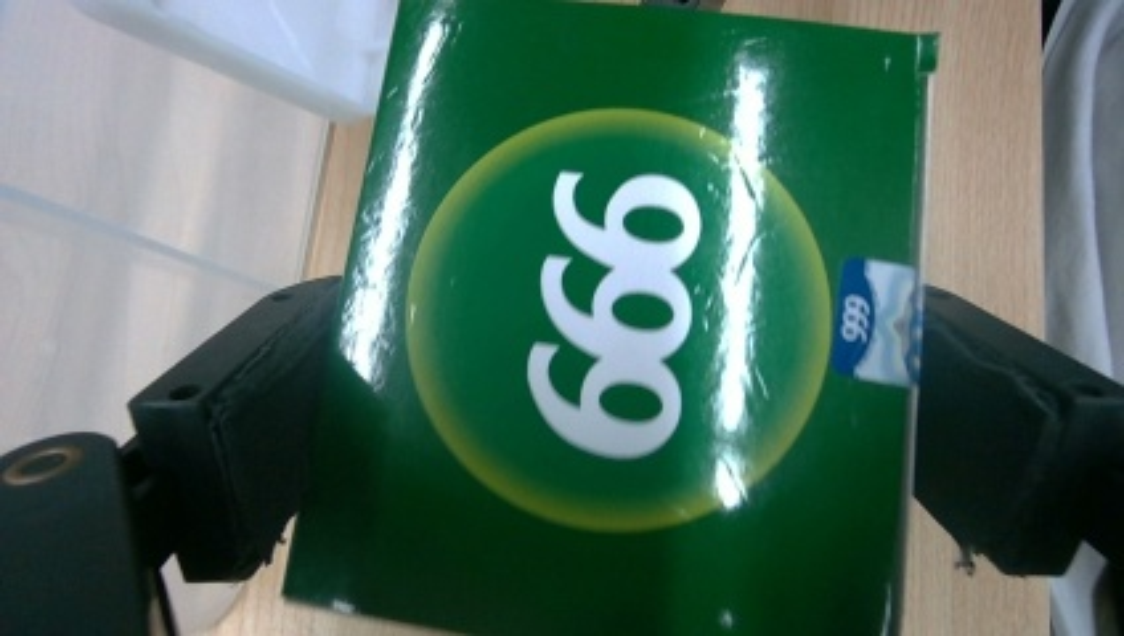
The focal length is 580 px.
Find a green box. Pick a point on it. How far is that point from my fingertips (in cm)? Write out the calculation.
Where the fingertips would meet: at (587, 293), depth ≈ 10.8 cm
Green box: at (611, 454), depth ≈ 6.7 cm
Forward = object depth - fingertip depth = 6.7 - 10.8 = -4.1 cm
Right of the fingertips ≈ 0.1 cm
Down from the fingertips ≈ 2.1 cm
Distance = √(forward² + right² + down²) = √((-4.1)² + 0.1² + 2.1²) = 4.6 cm
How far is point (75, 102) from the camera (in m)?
0.17
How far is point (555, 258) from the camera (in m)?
0.07
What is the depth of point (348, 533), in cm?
7.0
